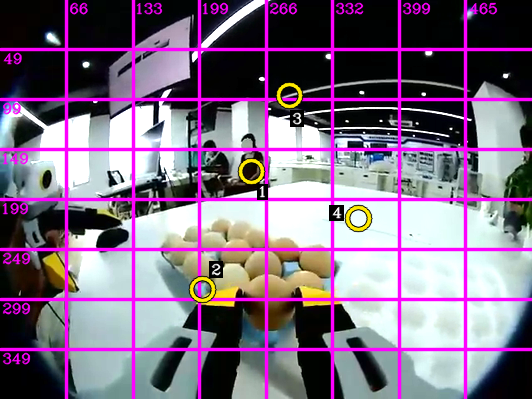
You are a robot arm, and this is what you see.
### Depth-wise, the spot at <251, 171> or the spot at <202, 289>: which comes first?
The spot at <202, 289>

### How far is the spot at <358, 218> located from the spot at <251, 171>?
2.00 metres

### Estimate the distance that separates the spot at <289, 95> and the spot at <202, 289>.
4.95 metres

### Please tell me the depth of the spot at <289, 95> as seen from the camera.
4.00 metres

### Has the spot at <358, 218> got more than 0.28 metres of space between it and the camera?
Yes

